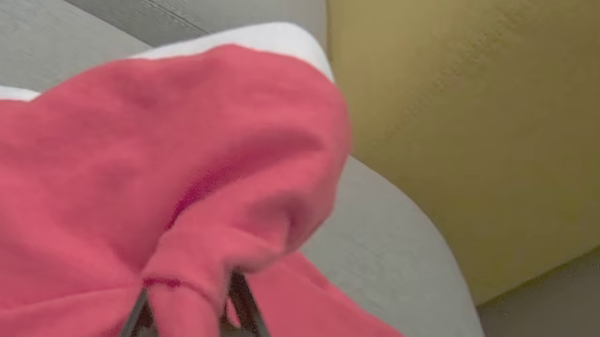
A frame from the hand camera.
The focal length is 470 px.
Q: Which of these two is further from the camera: pixel (x=575, y=168), pixel (x=44, y=66)?
A: pixel (x=575, y=168)
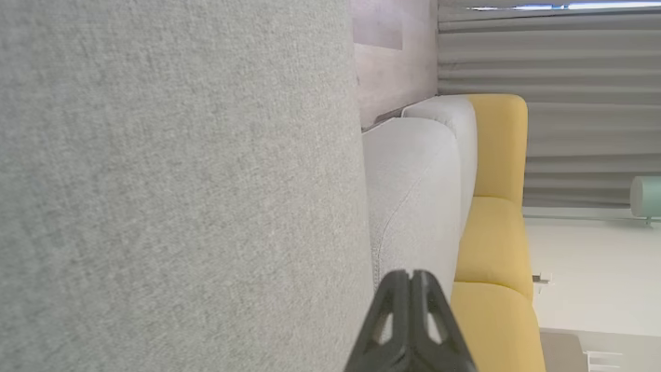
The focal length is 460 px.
Q: Which of these two is further from the camera: pixel (x=607, y=80), pixel (x=99, y=195)?
A: pixel (x=607, y=80)
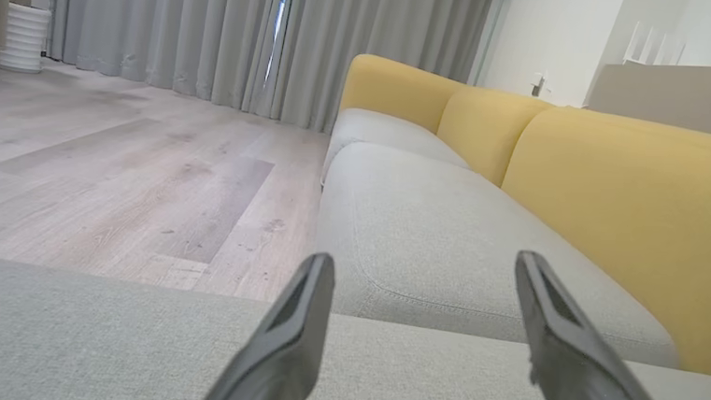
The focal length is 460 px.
Q: Which of these two is further from the camera: pixel (x=7, y=375), pixel (x=166, y=305)?
A: pixel (x=166, y=305)
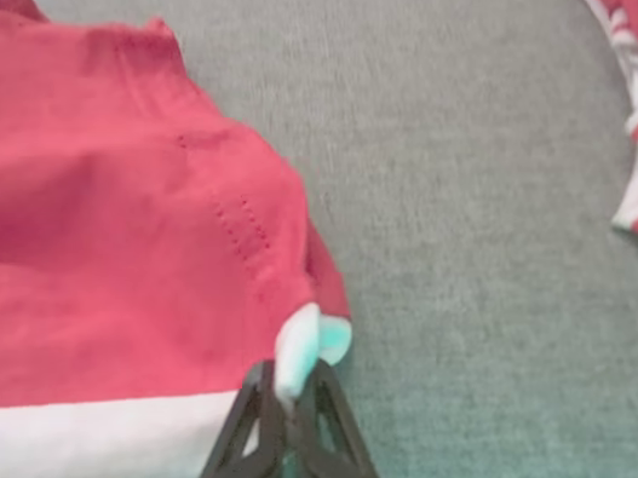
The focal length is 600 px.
Q: Which of these two is further from the camera: pixel (x=217, y=470), pixel (x=184, y=211)?
A: pixel (x=184, y=211)
